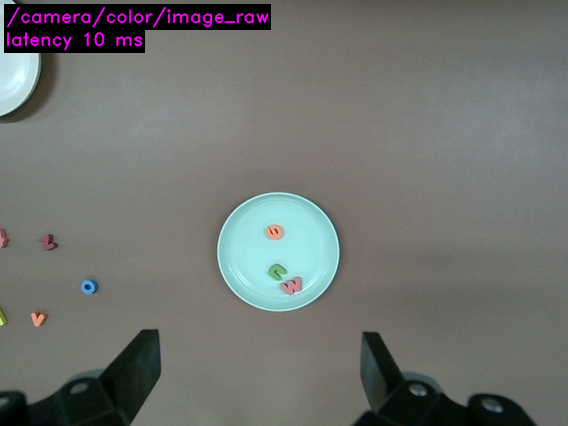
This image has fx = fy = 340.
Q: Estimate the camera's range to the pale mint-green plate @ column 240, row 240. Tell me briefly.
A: It's roughly 0.574 m from the lens.
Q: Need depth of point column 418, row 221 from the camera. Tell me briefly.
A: Point column 418, row 221 sits about 0.569 m away.
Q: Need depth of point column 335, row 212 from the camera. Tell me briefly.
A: Depth: 0.571 m.
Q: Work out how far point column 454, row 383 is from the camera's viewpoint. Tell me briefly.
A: Around 0.604 m.
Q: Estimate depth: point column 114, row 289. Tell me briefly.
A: That's 0.604 m.
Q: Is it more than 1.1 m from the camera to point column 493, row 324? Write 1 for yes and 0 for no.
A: 0
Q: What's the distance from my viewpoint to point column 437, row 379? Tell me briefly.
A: Its depth is about 0.604 m.
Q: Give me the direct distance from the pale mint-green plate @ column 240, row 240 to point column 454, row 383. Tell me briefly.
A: About 0.455 m, straight-line.
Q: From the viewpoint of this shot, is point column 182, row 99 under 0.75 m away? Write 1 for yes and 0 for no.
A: 1
